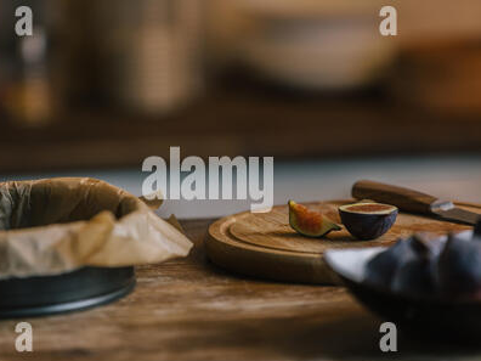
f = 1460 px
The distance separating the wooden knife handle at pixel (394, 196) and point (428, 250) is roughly 33.7cm.
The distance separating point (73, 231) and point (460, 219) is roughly 40.9cm.
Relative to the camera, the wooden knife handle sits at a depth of 137.0cm.
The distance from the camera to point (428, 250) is 103.5cm.
